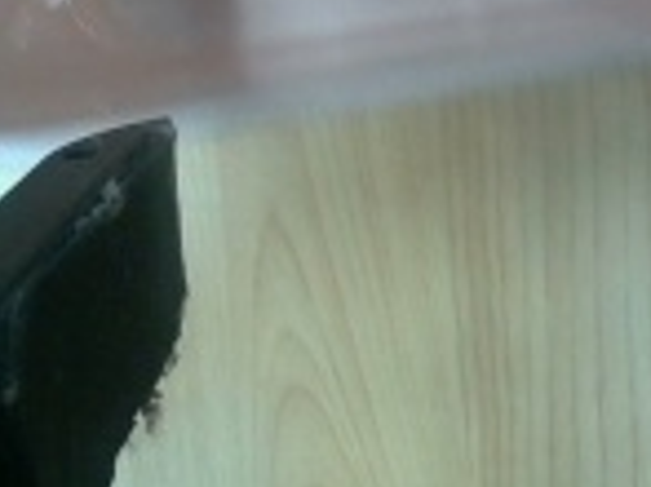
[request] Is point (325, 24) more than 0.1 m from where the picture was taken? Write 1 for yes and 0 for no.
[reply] 1
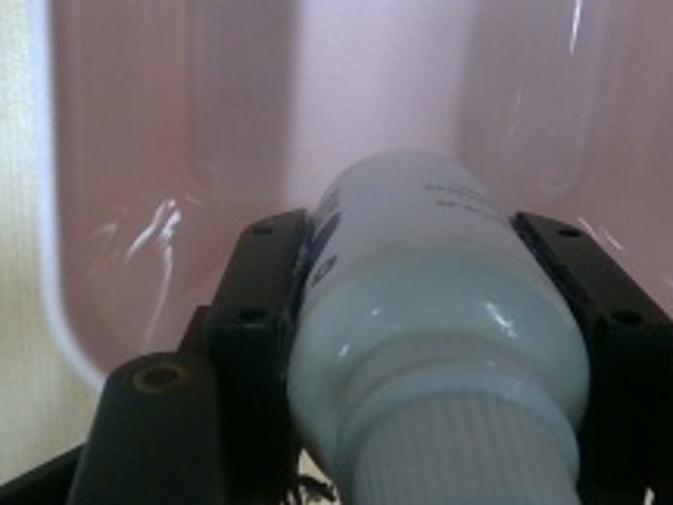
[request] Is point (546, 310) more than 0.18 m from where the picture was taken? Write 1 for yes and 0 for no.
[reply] 0
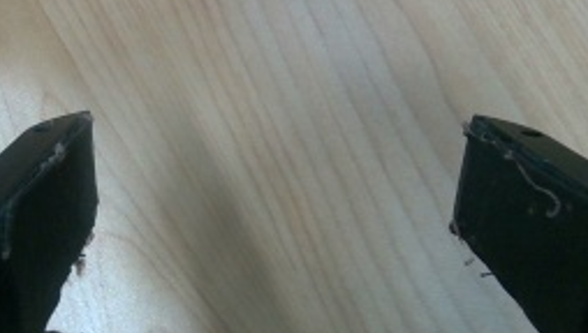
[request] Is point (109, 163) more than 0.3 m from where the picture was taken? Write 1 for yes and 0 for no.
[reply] 0
